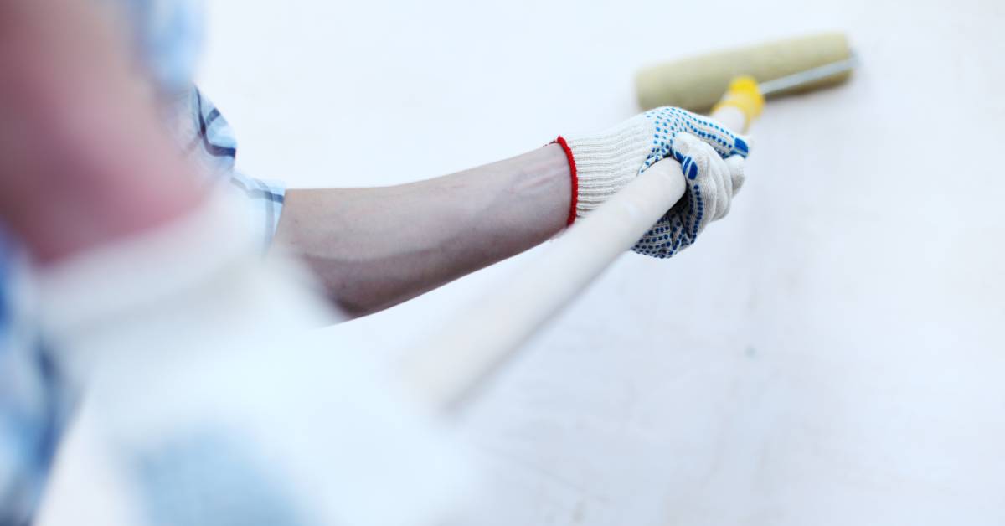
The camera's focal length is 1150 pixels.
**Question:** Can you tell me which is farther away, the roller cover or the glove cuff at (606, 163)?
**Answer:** the roller cover

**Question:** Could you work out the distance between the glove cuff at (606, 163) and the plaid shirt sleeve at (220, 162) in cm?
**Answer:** about 33.7 centimeters

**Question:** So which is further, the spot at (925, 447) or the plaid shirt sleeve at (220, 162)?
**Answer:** the spot at (925, 447)

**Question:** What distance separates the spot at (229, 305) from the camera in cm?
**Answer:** about 53.6 centimeters

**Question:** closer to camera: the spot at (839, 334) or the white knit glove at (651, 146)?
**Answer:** the white knit glove at (651, 146)

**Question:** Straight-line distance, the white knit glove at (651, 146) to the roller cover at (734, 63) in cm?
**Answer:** about 30.9 centimeters

